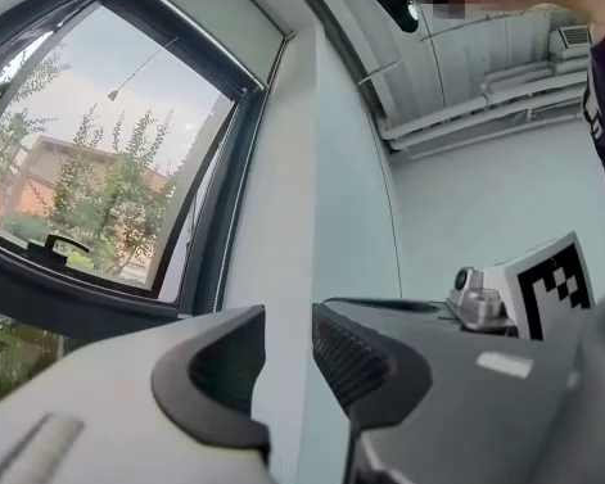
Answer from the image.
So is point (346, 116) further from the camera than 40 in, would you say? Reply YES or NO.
NO
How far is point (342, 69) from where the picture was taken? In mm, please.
932 mm
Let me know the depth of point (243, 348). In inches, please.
3.6 in
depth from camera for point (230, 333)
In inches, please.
3.2 in
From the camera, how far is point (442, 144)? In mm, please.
1546 mm
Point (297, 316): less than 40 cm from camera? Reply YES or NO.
YES
